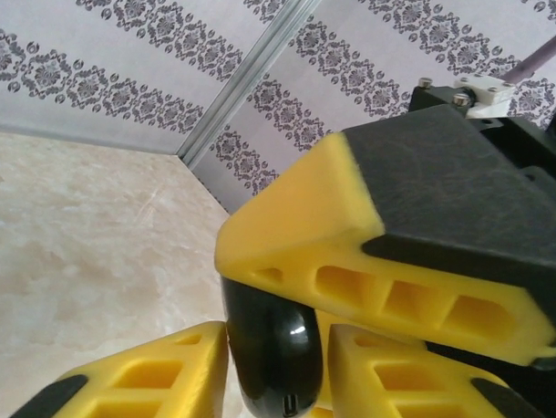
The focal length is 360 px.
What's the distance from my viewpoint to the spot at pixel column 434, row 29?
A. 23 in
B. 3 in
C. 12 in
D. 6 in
A.
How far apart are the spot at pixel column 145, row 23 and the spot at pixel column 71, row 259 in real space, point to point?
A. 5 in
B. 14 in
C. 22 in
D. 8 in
B.
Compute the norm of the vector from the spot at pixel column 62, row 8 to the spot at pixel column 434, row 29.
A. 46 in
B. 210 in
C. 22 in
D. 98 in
C.
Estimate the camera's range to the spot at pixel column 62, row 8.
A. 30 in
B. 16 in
B.
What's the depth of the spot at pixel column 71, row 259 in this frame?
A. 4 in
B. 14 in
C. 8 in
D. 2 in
B.
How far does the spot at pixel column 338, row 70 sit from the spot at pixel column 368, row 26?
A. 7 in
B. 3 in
B.
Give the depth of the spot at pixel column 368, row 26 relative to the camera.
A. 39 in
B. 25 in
B.
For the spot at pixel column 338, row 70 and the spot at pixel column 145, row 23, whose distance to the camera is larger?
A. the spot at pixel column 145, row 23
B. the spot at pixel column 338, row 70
B.
